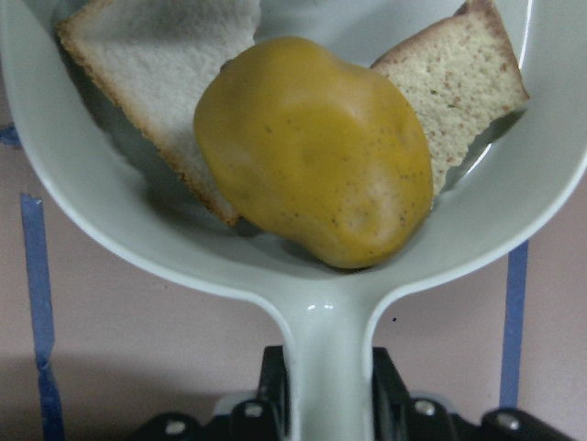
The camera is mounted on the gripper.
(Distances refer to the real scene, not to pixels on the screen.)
Measured point to point, the spot at (203, 26) and the spot at (132, 210) are 78 mm apart.
The depth at the spot at (227, 292) is 143 mm.
The z-distance from the camera to the spot at (220, 257) is 161 mm.
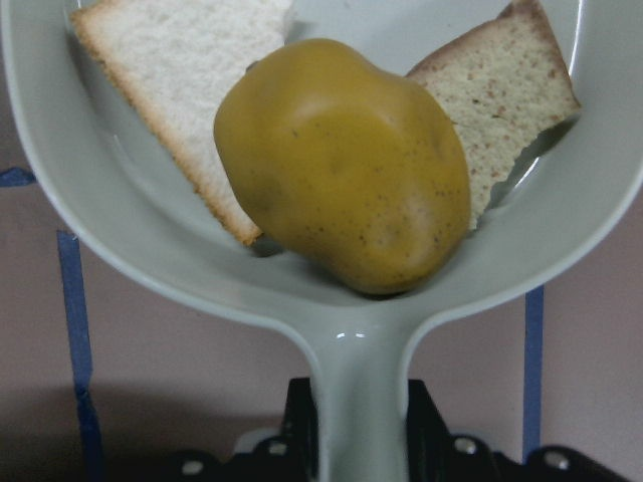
Measured point to point, the spot at (284, 209) and the spot at (349, 34) are 91 mm apart.
The depth at the spot at (435, 67) is 196 mm.
The z-distance from the camera to the spot at (349, 34) is 203 mm.
